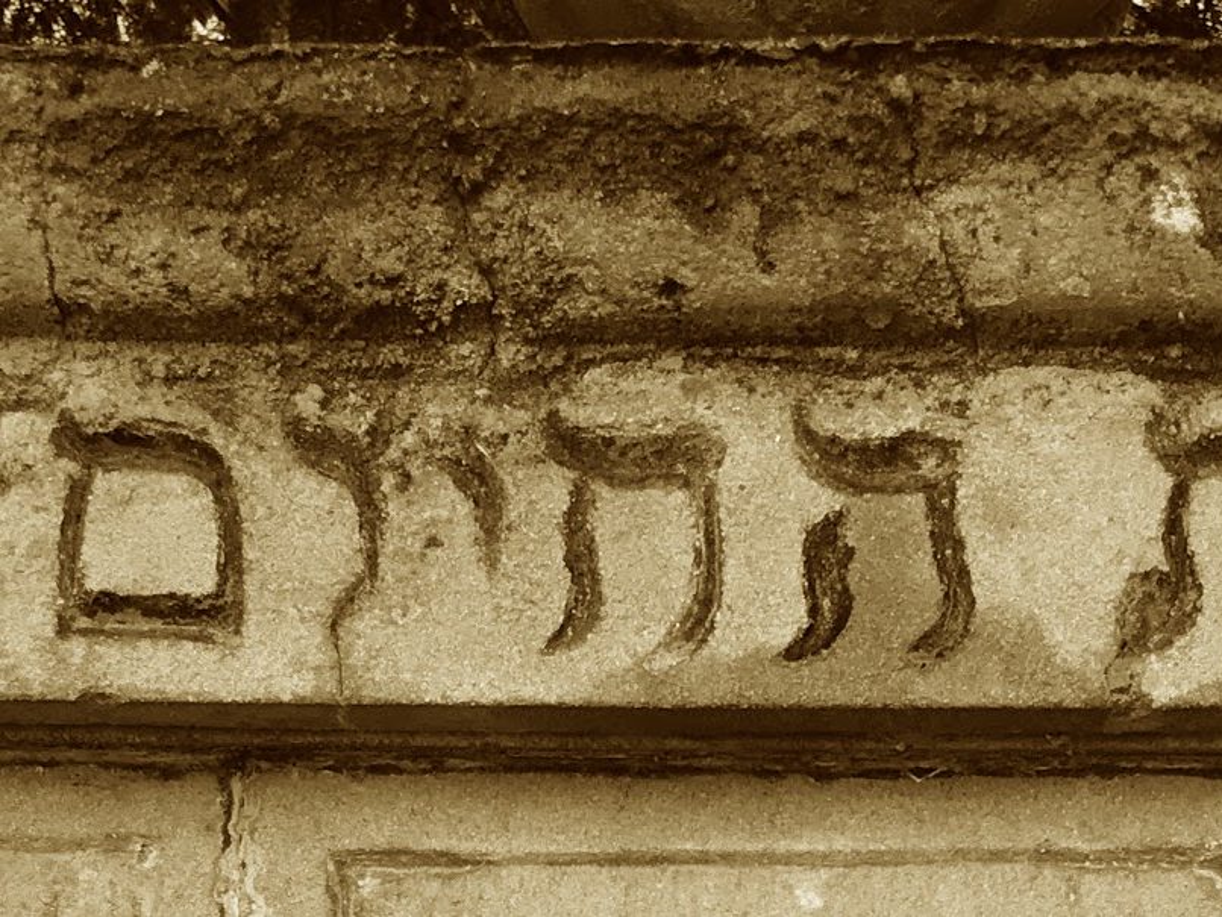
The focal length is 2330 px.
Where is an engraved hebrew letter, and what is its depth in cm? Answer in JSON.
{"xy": [637, 470], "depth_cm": 119.1}
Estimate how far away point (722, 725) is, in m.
1.196
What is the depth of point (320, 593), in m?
1.189
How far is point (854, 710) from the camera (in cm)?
118.3
